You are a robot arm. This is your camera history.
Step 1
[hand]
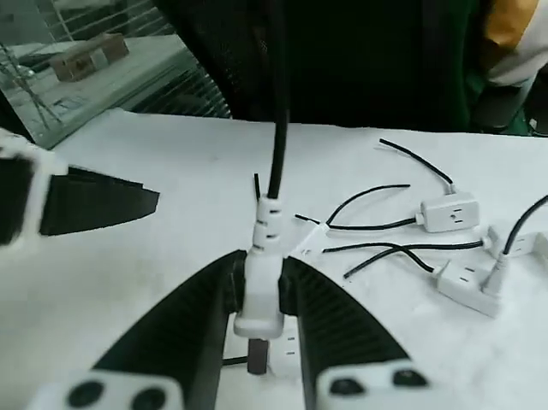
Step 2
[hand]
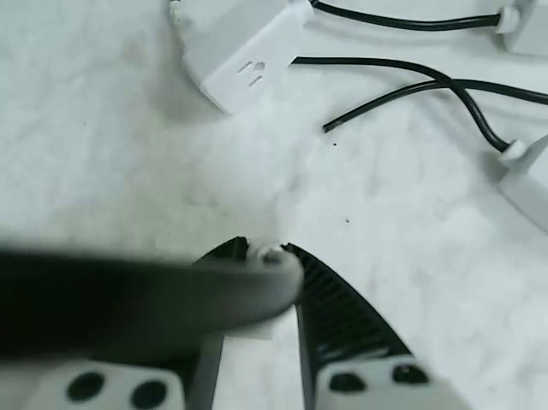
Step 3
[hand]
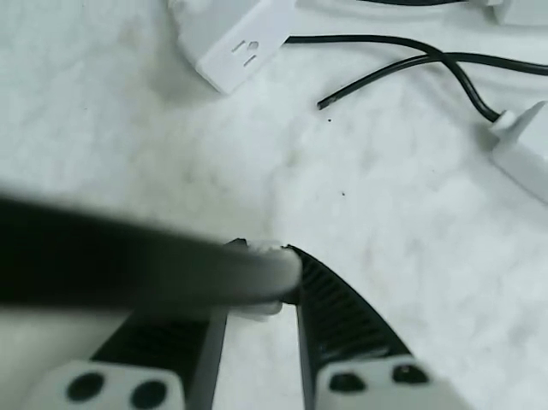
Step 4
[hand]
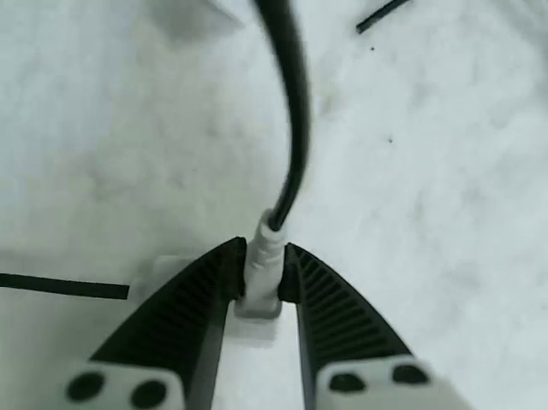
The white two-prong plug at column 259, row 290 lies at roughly 0.126 m from the camera.
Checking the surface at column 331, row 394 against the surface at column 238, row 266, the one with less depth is the surface at column 331, row 394.
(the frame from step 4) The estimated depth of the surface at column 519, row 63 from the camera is 0.178 m.
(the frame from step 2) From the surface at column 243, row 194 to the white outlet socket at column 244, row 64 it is 0.055 m.
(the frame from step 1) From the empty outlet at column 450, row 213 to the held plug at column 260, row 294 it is 0.284 m.
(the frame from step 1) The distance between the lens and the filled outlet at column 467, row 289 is 0.301 m.
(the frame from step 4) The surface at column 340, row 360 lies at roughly 0.086 m from the camera.
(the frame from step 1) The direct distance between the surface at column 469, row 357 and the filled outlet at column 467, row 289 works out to 0.051 m.
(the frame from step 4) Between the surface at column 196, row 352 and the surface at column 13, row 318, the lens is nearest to the surface at column 196, row 352.
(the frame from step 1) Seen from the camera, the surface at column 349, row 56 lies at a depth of 0.518 m.
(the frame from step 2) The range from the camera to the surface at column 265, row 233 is 0.167 m.
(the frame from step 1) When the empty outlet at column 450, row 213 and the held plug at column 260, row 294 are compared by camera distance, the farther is the empty outlet.
